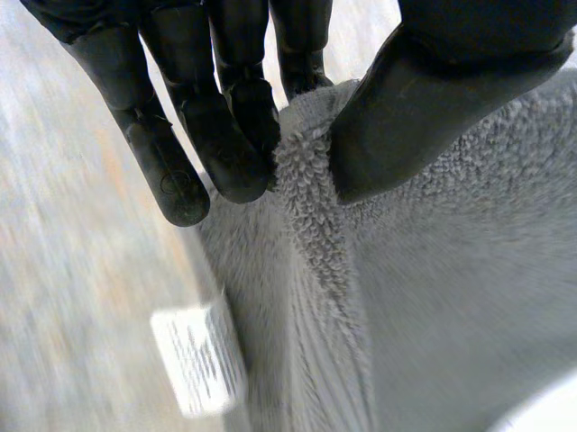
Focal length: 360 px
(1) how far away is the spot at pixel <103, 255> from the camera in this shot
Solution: 49.5 centimeters
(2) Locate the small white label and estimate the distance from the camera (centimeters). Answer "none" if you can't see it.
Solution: <199, 361>, 48.5 centimeters
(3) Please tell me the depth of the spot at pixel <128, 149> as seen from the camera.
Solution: 53.4 centimeters
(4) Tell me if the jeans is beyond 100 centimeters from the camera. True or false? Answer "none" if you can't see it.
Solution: none
